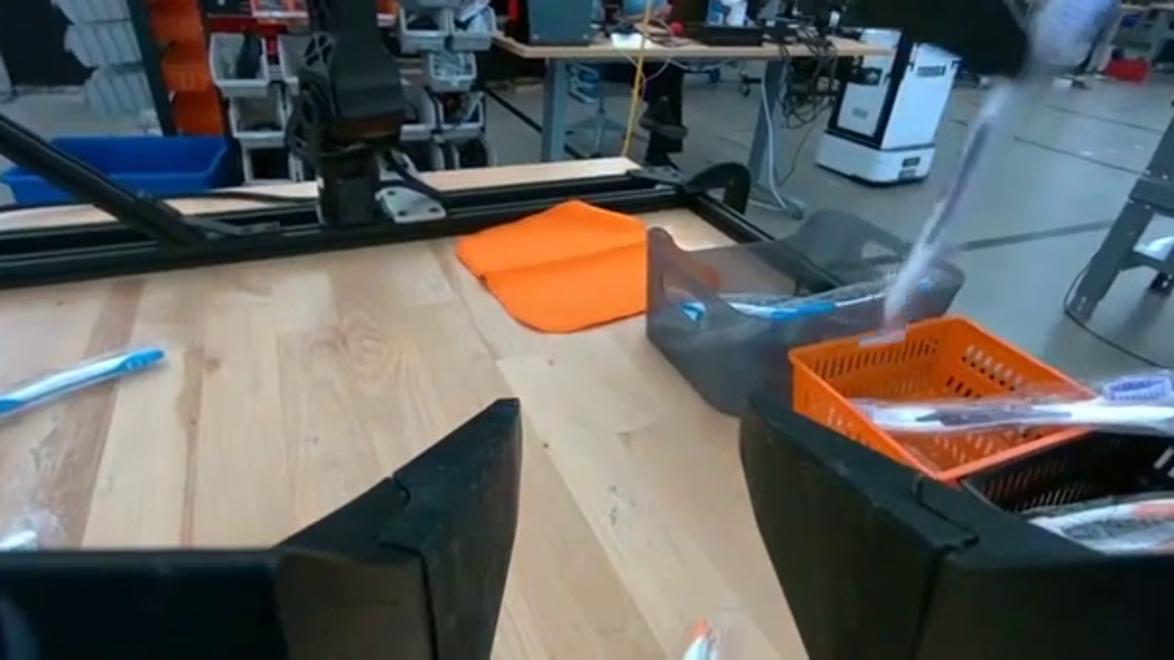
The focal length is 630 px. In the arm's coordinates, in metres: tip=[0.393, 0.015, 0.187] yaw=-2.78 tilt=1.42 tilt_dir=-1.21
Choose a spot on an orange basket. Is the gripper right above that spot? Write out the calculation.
Orange basket: pixel (949, 361)
Spot straight below the gripper: below the picture
Error right in the picture ~ 0.253 m
Error up in the picture ~ 0.271 m
Picture right, in the arm's axes = (cos(yaw), sin(yaw)) = (cos(-2.78), sin(-2.78)) = (-0.935, -0.354)
Picture up, in the arm's axes = (-sin(yaw), cos(yaw)) = (0.354, -0.935)
Move = error right * picture right + error up * picture up = 0.253 * (-0.935, -0.354) + 0.271 * (0.354, -0.935) = (-0.141, -0.343) m
Target = tip + move = (0.393, 0.015) + (-0.141, -0.343) = (0.252, -0.328) m
Distance to move = sqrt((-0.141)**2 + (-0.343)**2) = 0.371 m
Lined up (within 0.02 m)? 0.371 >= 0.02, so no
